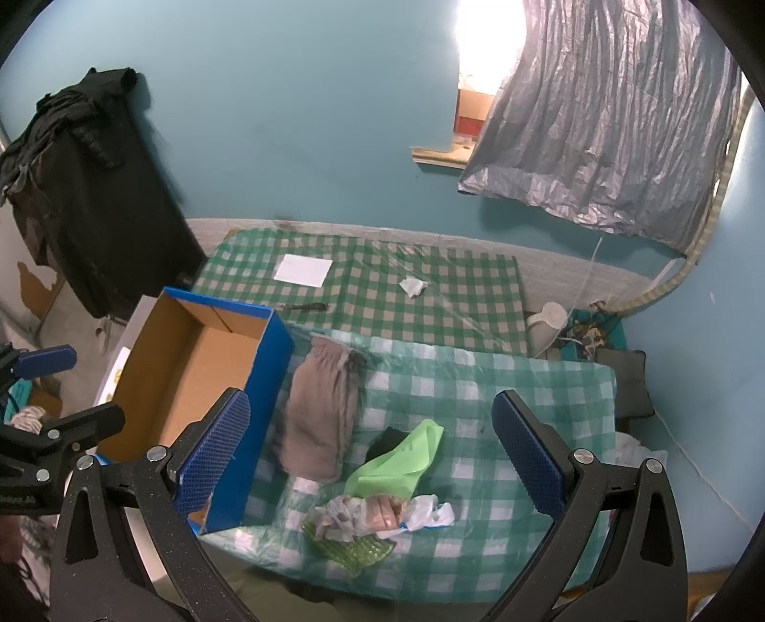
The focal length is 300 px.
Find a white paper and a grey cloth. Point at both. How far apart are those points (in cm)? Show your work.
White paper: at (301, 271), depth ≈ 100.6 cm
Grey cloth: at (322, 402), depth ≈ 37.8 cm
Difference in the image plane ≈ 31.3 cm
Depth difference = 100.6 − 37.8 = 62.8 cm
Distance = √(difference in the image plane² + depth difference²) = √(31.3² + 62.8²) = 70.2 cm
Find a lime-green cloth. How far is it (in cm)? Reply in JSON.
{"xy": [394, 473], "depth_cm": 31.2}
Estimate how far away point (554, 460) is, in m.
0.063
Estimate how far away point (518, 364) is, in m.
0.434
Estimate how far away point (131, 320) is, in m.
0.505
